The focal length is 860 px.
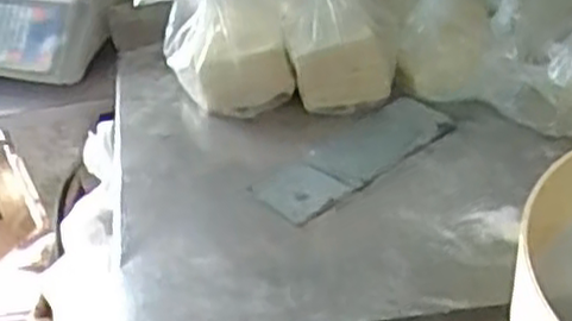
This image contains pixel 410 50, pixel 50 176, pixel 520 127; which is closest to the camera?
pixel 520 127

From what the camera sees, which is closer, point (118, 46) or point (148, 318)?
point (148, 318)

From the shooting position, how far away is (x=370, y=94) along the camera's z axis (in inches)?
32.66

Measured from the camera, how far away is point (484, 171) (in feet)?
2.395

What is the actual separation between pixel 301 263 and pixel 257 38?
28.0 centimetres

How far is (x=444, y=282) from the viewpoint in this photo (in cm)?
64.4

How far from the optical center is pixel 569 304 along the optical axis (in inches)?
22.40

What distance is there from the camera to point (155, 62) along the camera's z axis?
949mm

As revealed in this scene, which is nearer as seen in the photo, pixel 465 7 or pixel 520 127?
pixel 520 127

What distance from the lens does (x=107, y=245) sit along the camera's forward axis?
0.770 metres

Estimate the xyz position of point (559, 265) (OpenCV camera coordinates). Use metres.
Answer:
(0.187, 0.072, 0.581)

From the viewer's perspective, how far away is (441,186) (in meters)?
0.720

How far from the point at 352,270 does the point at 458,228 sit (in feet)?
0.307

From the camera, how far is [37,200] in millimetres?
1628

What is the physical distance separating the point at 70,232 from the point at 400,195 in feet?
1.037

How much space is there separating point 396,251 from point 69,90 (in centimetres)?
45.5

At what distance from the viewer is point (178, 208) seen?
749 mm

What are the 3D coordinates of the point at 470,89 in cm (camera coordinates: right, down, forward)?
(17.4, -6.7, 80.8)

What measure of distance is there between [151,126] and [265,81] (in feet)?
0.394

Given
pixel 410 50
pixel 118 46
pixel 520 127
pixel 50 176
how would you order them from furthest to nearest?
1. pixel 50 176
2. pixel 118 46
3. pixel 410 50
4. pixel 520 127

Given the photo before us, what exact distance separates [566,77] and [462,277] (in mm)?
209

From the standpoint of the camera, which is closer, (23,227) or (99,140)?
(99,140)

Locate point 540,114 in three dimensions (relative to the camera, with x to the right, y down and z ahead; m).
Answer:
(0.224, -0.040, 0.751)
